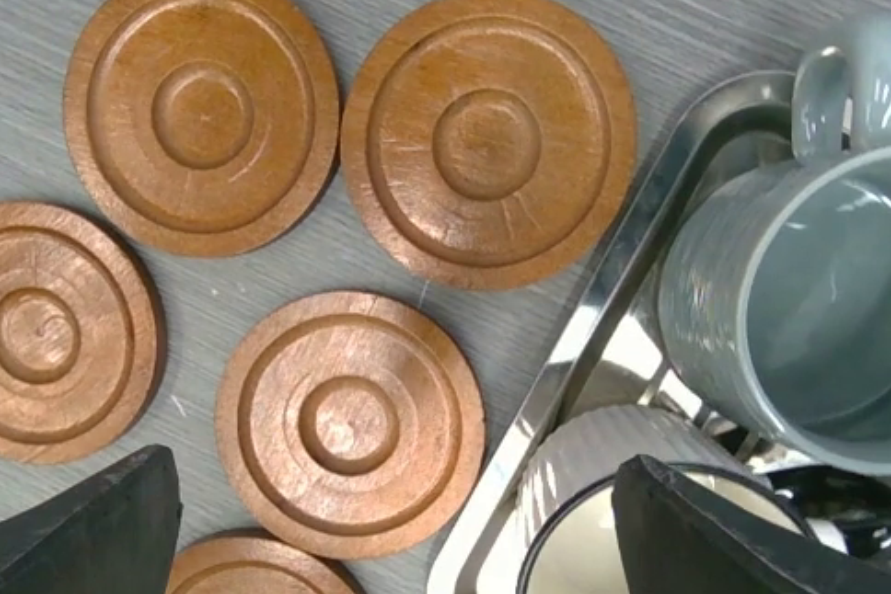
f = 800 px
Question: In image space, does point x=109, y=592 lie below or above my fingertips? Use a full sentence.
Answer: Point x=109, y=592 appears below the fingertips in the image.

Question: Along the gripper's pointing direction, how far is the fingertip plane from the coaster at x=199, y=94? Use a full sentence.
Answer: The fingertips would draw even with the coaster at x=199, y=94 after a forward move of 0.197 m.

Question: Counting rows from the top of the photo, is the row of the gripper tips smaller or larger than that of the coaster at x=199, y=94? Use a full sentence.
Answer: The row number is larger for the gripper tips.

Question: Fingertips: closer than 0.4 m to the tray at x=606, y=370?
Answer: yep

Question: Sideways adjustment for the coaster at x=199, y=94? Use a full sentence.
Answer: Centering the tool tip on the coaster at x=199, y=94 calls for a sideways translation of 0.077 m to the left.

